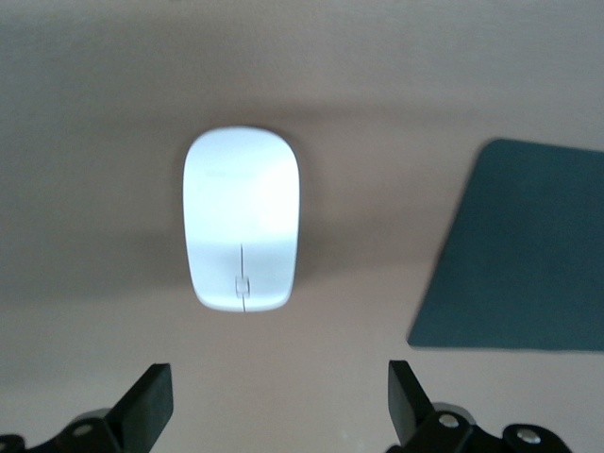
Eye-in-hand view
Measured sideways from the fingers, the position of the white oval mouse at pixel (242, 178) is 2.2 centimetres to the left.
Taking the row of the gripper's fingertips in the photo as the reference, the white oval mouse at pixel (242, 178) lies above it.
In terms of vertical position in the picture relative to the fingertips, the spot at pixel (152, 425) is further down.
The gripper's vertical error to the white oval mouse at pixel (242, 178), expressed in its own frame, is 8.6 centimetres up.
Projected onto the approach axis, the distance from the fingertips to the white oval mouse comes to 3.1 centimetres.
